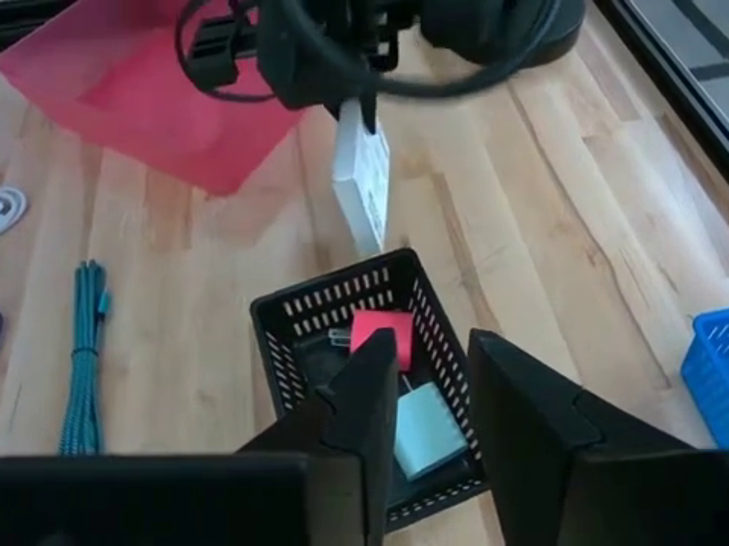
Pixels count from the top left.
Give me the depth of pixel (x=620, y=351). Use centimeters.
Answer: 33.7 cm.
From where this photo was taken, how far away is pixel (x=700, y=395) in centimeters?
Answer: 30.2 cm.
How far away does pixel (x=119, y=140) sit from the point where this was shot in centimeters?
Answer: 46.1 cm.
How far does pixel (x=119, y=140) sit from pixel (x=700, y=395) in centimeters?
Answer: 50.8 cm.
